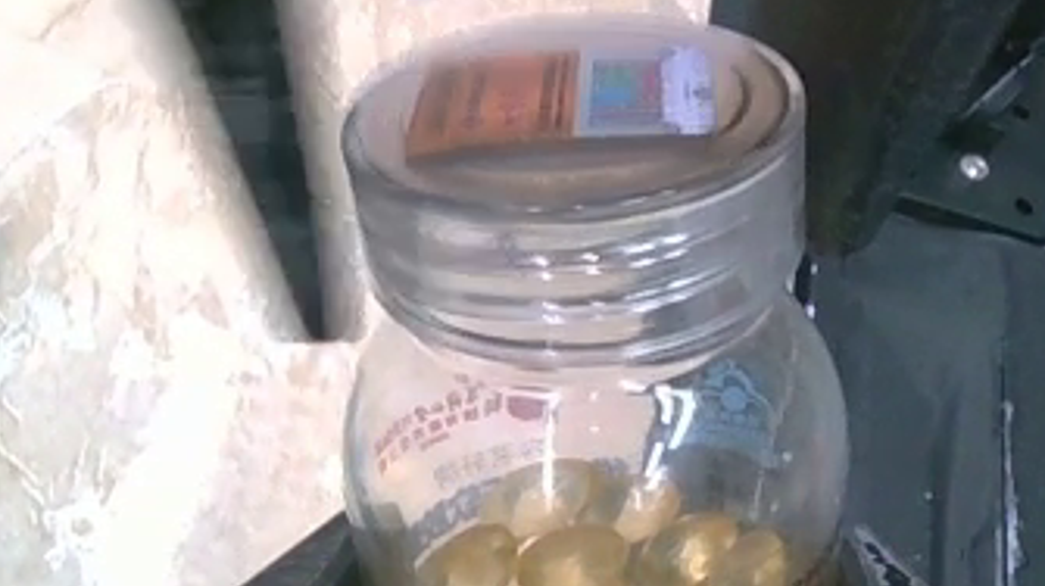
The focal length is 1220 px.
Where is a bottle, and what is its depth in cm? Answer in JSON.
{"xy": [597, 437], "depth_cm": 10.4}
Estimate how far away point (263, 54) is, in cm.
7.6
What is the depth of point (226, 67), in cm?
7.6
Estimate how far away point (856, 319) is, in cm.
35.0
